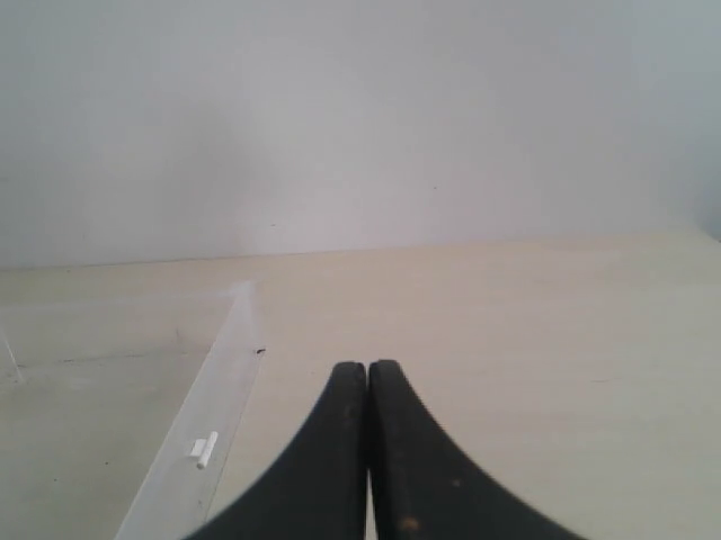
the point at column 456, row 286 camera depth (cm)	62
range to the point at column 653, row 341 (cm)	50
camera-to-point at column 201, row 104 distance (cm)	64
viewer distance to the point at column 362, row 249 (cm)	73
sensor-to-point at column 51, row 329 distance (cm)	51
